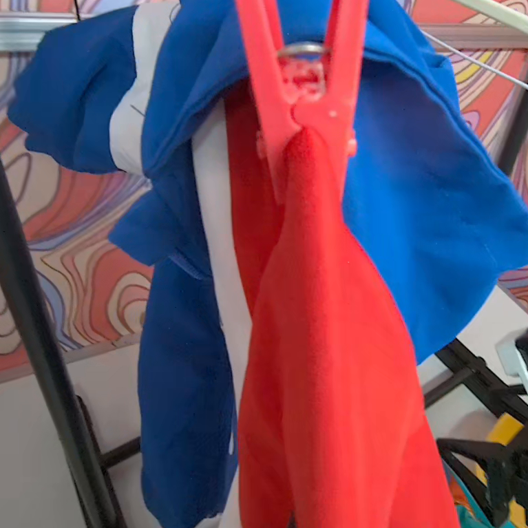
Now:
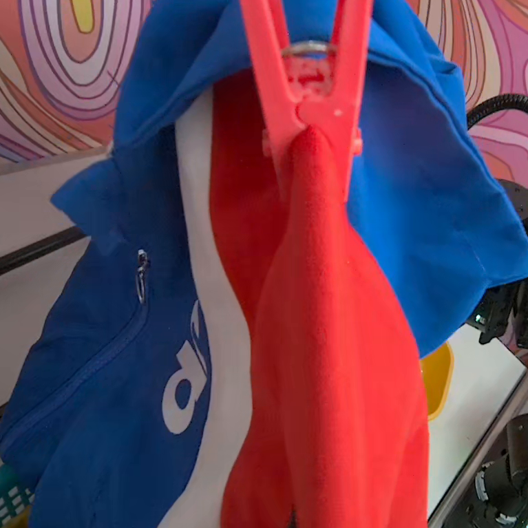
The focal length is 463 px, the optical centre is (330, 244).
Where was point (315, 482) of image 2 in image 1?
on the gripper
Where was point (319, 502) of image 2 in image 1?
on the gripper
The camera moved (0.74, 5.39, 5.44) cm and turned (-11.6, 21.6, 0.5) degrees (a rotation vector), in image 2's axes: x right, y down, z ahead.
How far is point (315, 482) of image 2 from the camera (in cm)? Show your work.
Match in image 1: it moves with the camera, so can't triangulate
Depth by eye: about 6.8 cm
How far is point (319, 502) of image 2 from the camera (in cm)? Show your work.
Match in image 1: it moves with the camera, so can't triangulate
Depth by eye: about 6.5 cm
